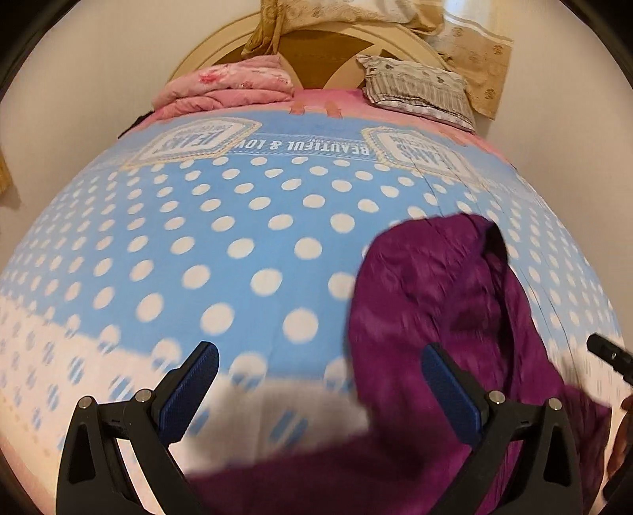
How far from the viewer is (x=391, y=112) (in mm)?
807

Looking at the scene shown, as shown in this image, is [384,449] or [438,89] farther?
[438,89]

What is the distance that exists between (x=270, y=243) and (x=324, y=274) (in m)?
0.071

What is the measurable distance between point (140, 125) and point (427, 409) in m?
1.177

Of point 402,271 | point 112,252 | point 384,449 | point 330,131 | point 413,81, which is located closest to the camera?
point 384,449

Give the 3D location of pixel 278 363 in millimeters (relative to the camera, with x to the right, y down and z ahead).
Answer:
(-32, 70, 182)

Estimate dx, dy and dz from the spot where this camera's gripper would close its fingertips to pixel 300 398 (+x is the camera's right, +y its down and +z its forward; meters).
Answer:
(-0.014, 0.058, 0.035)

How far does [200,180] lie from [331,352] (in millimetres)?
338

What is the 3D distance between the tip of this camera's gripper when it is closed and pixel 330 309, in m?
0.088

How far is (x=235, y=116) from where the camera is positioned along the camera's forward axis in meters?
0.600

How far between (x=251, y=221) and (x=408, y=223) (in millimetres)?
182

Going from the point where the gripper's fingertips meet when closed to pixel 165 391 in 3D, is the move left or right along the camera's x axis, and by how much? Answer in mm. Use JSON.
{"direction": "left", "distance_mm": 53}

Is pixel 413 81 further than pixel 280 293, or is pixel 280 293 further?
pixel 413 81

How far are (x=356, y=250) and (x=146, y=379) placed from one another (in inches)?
9.68

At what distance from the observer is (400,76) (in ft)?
2.621

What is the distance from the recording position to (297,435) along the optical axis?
0.146 metres

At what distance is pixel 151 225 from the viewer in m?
0.272

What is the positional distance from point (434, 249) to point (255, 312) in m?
0.171

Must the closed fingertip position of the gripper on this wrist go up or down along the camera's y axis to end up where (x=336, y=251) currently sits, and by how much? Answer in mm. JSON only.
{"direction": "up", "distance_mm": 58}

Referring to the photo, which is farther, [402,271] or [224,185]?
[224,185]

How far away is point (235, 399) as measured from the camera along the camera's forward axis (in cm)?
15.8

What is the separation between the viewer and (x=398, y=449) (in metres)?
0.122

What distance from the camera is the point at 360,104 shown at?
811 mm

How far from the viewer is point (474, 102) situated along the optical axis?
36.86 inches

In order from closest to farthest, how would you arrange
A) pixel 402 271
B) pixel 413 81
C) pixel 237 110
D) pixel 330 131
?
pixel 402 271 → pixel 330 131 → pixel 237 110 → pixel 413 81

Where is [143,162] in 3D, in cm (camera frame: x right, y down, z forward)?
(-40.1, -25.4, 40.8)

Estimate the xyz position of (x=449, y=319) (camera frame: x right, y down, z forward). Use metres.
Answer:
(0.108, 0.038, 0.182)
